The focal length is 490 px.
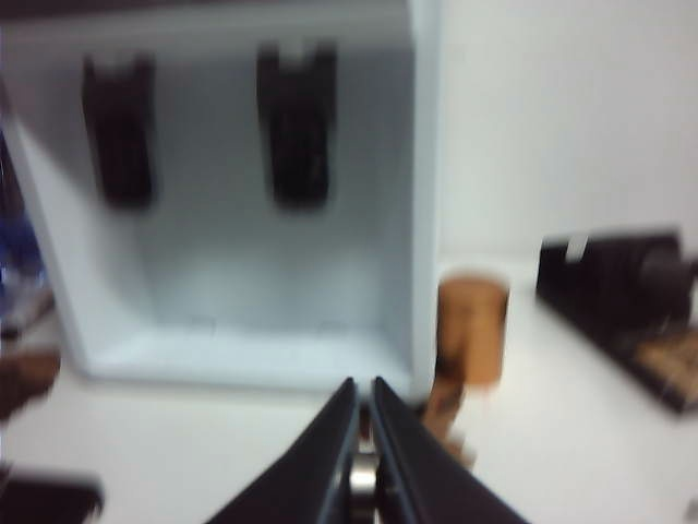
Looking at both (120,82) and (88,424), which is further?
(88,424)

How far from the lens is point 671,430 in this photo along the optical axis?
30.2 cm

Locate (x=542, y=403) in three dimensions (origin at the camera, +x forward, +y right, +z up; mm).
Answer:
(329, 124, -94)

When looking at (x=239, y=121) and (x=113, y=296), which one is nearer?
(x=239, y=121)

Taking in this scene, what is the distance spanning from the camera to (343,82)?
27.0 centimetres

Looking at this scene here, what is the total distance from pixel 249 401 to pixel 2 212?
36.3 centimetres

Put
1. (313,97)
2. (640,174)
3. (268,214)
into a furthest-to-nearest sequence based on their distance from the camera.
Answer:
1. (640,174)
2. (268,214)
3. (313,97)

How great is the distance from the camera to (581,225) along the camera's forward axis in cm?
54.1

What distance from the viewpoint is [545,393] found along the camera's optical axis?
33.8cm

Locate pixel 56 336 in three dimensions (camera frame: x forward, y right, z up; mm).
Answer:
(436, -261, -67)

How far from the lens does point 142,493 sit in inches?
10.87

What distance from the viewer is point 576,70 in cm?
47.8

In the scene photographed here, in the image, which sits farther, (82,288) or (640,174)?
(640,174)

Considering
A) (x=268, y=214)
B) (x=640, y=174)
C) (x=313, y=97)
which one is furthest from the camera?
(x=640, y=174)

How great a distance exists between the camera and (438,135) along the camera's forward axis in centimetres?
25.4

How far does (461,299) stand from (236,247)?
0.513ft

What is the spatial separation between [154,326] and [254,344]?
82mm

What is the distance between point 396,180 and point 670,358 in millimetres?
237

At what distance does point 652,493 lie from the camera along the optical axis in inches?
10.35

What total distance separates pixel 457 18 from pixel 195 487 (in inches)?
17.37

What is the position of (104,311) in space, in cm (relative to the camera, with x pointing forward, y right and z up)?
(35.3, -17.8, -3.6)

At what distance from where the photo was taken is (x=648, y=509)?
0.836 ft

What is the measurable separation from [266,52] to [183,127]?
0.262 ft
